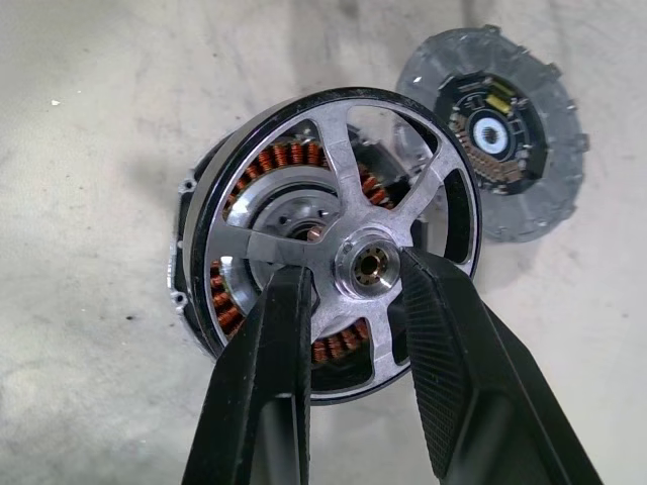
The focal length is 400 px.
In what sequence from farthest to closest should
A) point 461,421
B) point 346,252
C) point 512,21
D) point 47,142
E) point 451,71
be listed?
1. point 512,21
2. point 451,71
3. point 47,142
4. point 346,252
5. point 461,421

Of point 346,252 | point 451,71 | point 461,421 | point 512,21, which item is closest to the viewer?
point 461,421

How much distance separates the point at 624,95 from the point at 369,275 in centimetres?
25.2

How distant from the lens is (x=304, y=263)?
9.8 centimetres

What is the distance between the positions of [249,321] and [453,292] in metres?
0.04

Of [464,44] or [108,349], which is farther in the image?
[464,44]

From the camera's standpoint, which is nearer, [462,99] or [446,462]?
[446,462]

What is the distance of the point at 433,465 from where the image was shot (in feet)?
0.25

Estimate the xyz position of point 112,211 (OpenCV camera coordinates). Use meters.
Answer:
(-0.071, -0.011, 0.137)

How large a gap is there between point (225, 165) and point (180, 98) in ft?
0.24

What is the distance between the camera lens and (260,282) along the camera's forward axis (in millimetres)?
104

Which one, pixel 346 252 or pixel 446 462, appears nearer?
pixel 446 462

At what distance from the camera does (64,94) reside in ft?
0.44

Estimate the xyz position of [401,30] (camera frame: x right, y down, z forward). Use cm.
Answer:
(3.9, -10.0, 18.7)

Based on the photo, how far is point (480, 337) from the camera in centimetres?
6.5

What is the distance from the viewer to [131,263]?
0.451 feet

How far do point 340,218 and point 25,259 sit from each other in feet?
0.34

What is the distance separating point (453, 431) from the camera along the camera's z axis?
0.06m

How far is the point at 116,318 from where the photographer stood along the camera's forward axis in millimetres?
134

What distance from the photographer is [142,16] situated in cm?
14.5

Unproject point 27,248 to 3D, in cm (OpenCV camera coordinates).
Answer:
(-9.4, 0.2, 12.7)

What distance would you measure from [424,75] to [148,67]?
0.343ft

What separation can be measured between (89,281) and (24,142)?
0.05 m
